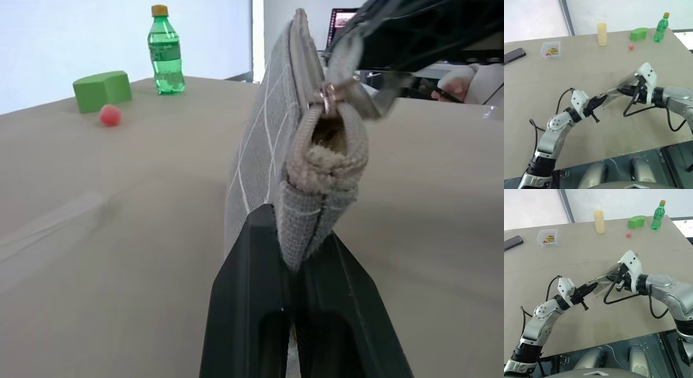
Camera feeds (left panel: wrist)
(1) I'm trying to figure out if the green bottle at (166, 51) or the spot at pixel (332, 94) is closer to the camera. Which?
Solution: The closer one is the spot at pixel (332, 94).
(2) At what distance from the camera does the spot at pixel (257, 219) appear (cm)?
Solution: Around 7.6 centimeters.
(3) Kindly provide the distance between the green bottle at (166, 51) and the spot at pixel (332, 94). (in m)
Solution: roughly 0.625 meters
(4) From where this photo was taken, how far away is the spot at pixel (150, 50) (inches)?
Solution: Roughly 24.3 inches.
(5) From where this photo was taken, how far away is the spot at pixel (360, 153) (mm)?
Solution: 61 millimeters from the camera.
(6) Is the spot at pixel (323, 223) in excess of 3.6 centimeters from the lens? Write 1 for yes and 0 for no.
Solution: 1
